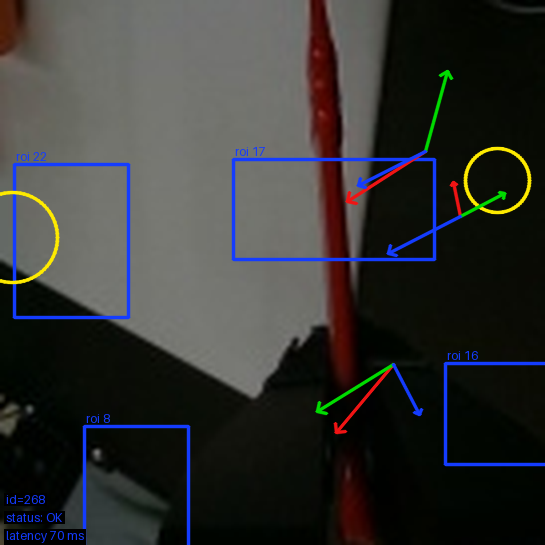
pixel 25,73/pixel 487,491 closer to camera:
Pixel 487,491
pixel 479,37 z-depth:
185 millimetres
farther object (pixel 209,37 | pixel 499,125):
Pixel 209,37
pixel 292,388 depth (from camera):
107 millimetres
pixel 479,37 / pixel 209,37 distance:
98 millimetres
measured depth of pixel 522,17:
176 millimetres
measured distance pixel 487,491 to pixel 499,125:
137 millimetres
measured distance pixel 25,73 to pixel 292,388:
230 millimetres
